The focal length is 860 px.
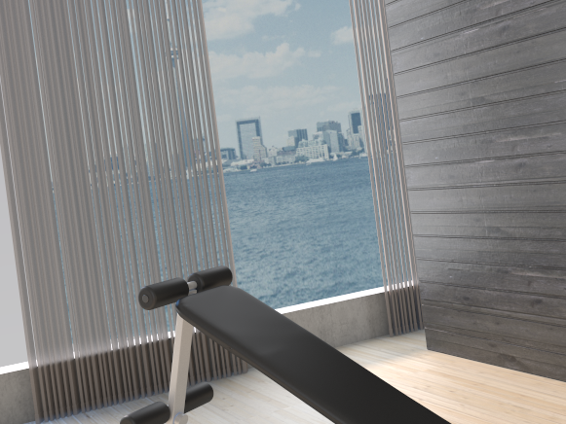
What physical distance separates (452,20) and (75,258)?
219 centimetres

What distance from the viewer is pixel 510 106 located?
3816 millimetres

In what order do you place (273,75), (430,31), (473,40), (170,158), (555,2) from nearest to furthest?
(555,2), (473,40), (430,31), (170,158), (273,75)

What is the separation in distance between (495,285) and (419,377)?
1.90 ft

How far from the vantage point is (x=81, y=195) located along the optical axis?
174 inches

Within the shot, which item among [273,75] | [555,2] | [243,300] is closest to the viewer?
[243,300]

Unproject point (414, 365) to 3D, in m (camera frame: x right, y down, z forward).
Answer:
(0.67, 0.78, 4.42)

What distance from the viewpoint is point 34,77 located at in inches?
170

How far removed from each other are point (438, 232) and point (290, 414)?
1.26m

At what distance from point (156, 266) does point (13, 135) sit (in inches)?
38.0

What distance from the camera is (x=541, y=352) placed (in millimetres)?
3872

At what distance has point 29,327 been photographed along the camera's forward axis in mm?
4315

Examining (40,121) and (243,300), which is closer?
(243,300)

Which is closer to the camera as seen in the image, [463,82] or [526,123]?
[526,123]

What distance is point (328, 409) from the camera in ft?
8.71

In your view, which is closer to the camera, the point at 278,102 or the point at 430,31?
the point at 430,31

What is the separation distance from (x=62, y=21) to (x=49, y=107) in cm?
44

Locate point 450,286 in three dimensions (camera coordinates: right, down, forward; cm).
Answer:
(87, 39, 443)

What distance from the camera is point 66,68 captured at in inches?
172

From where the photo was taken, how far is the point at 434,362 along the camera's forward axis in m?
4.43

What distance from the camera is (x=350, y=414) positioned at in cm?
266

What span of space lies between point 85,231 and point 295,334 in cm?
177

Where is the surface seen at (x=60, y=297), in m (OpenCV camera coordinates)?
(-1.09, 0.42, 4.35)
